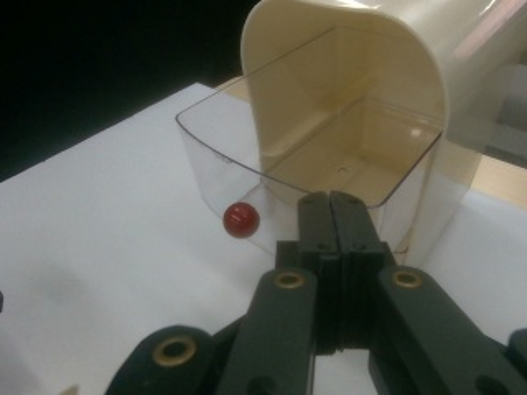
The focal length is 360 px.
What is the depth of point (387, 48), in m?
0.315
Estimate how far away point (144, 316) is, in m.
0.284
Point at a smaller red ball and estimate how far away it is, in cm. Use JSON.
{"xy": [241, 218], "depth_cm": 16.4}
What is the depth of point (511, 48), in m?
0.214
